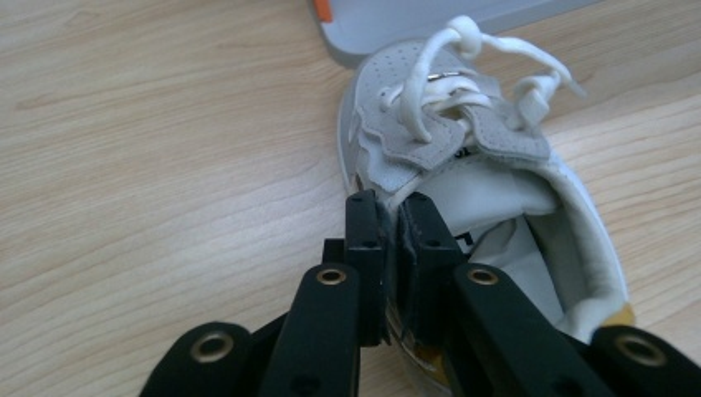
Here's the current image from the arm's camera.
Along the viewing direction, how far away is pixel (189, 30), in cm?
22.1

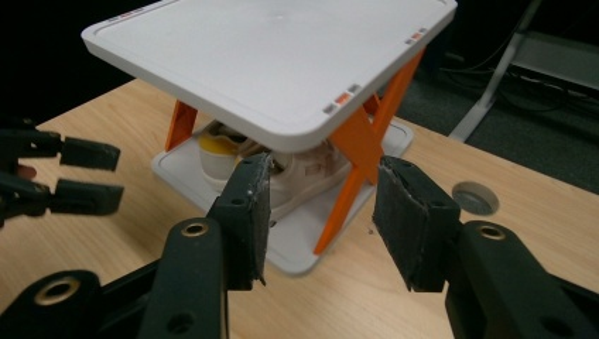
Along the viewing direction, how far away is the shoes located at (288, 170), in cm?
28.6

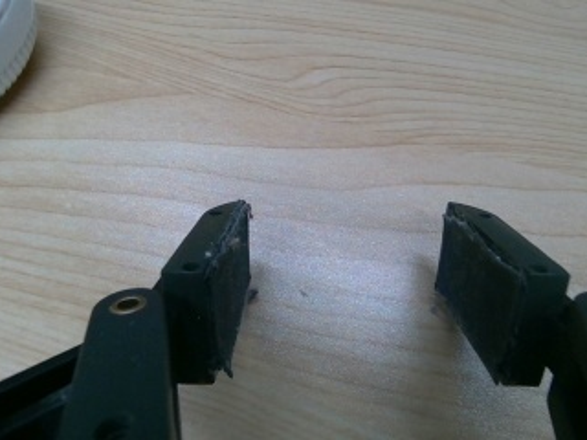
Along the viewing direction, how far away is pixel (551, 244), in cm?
11.0

